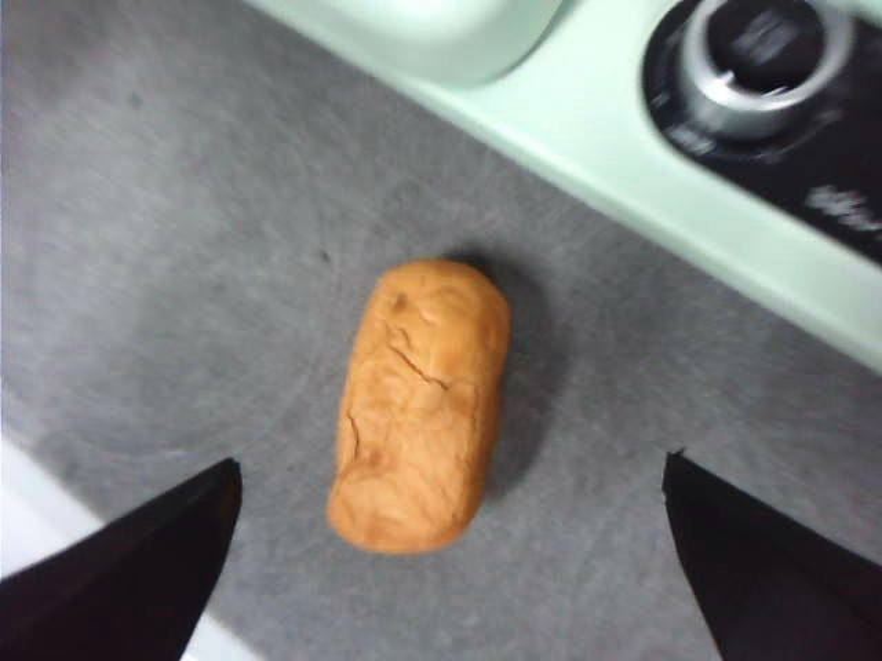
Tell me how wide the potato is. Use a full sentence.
To grasp the potato, the gripper must open about 48 millimetres.

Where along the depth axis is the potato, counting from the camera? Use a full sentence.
From the viewpoint of this photo, the potato is 177 millimetres away.

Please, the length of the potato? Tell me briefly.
Measured end to end, the potato is approximately 89 millimetres.

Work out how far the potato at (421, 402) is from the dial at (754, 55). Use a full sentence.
Going straight from the potato to the dial covers 118 millimetres.

